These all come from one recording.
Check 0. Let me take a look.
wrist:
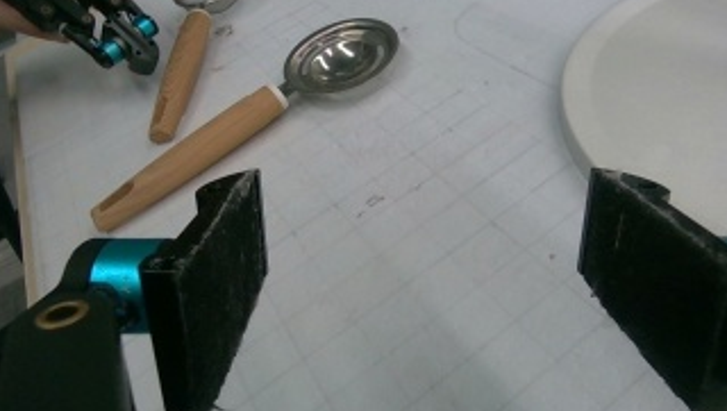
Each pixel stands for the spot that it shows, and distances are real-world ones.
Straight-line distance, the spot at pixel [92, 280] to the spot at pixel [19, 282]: 36 centimeters.
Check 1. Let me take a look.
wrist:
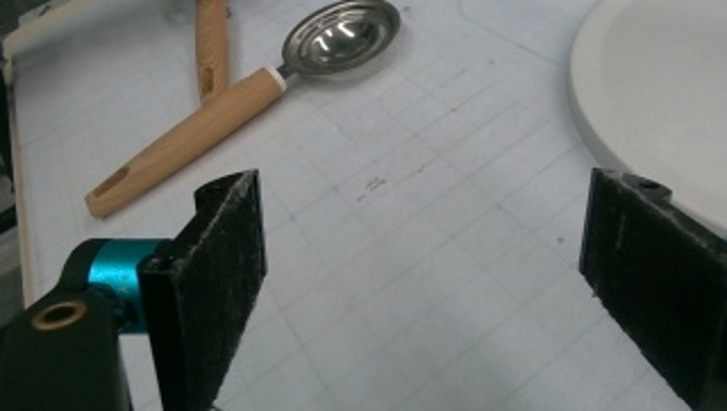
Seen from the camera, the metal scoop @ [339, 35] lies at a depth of 30 centimeters.
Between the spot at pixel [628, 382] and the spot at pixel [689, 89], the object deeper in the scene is the spot at pixel [689, 89].
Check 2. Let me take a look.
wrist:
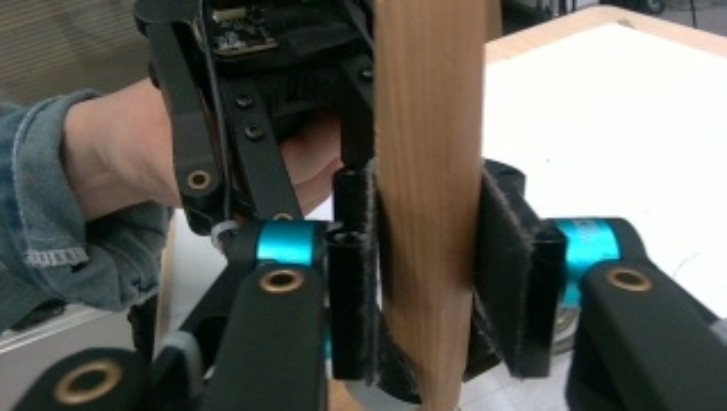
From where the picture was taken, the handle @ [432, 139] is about 8 centimeters away.
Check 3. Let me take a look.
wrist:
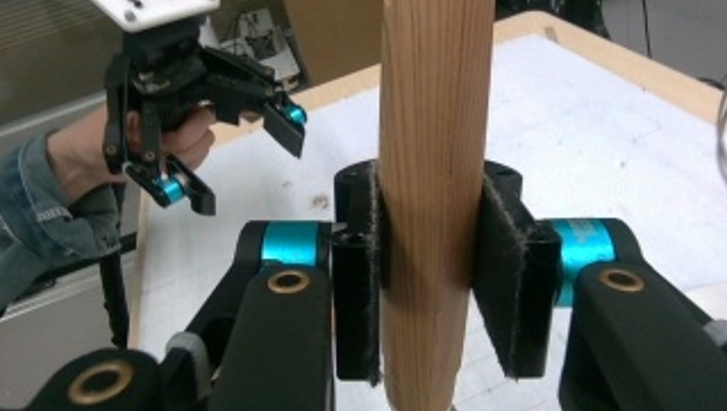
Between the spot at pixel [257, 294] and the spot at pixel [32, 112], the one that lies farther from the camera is the spot at pixel [32, 112].
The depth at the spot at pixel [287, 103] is 38 centimeters.
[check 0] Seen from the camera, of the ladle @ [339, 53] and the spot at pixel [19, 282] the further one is the spot at pixel [19, 282].
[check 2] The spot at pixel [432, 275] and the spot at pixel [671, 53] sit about 49 centimeters from each other.
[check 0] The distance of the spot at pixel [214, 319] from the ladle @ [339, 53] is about 25 centimeters.
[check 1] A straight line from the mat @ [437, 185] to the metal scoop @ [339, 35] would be 13 centimeters long.
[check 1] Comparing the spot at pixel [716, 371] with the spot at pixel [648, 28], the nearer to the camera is the spot at pixel [716, 371].
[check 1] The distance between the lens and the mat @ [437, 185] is 22 centimeters.
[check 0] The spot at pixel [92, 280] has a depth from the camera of 8 centimeters.
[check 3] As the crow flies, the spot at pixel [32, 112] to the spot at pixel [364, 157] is 262 centimeters.
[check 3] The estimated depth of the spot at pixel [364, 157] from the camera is 50 centimeters.
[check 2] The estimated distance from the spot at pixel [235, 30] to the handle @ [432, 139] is 8 centimeters.
